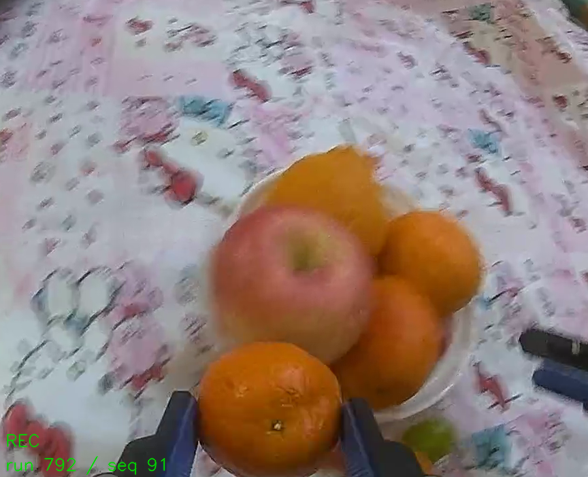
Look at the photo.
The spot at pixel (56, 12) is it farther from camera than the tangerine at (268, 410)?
Yes.

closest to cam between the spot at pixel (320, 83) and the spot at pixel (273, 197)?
The spot at pixel (273, 197).

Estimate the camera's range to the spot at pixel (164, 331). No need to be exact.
~24 cm.

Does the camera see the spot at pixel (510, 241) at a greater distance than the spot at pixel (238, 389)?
Yes.

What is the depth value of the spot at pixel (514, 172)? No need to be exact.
~46 cm.

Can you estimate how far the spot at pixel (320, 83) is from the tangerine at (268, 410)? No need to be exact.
~40 cm.

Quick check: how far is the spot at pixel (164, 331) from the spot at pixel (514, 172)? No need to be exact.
~44 cm.

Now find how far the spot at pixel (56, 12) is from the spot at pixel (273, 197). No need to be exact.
~34 cm.

